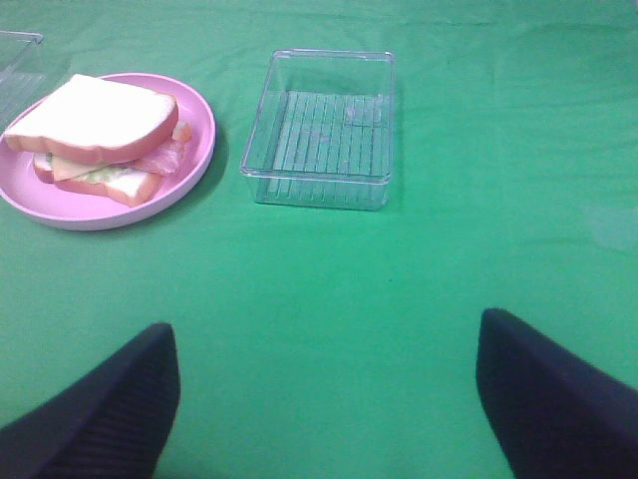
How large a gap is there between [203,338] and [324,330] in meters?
0.09

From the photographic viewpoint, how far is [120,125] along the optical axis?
0.46 metres

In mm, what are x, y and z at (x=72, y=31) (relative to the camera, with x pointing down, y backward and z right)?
(-247, -653, -320)

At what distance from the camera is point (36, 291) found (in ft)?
1.32

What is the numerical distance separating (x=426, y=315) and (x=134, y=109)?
328mm

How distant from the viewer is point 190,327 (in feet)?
1.25

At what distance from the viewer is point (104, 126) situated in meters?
0.46

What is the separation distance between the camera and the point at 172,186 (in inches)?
18.50

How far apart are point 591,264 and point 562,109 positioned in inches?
8.15

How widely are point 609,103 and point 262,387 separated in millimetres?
474

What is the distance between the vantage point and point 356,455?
0.32m

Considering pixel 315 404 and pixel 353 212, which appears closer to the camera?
pixel 315 404

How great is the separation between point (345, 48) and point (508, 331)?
0.57 m

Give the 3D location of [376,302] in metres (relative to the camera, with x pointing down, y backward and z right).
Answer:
(0.064, -0.393, 0.045)

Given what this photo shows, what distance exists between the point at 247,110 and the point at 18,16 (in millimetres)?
386

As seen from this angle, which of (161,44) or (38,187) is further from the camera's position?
(161,44)

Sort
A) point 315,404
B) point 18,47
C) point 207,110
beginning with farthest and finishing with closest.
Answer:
point 18,47
point 207,110
point 315,404

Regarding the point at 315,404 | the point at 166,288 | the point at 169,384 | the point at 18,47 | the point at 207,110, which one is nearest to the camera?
the point at 169,384

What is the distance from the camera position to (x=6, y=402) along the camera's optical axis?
1.142 ft

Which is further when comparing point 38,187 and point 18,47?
point 18,47

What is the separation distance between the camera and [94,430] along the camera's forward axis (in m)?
0.08

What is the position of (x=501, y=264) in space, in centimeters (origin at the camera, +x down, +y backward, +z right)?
(3.5, -41.4, 15.1)

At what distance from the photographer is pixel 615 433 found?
0.226 feet
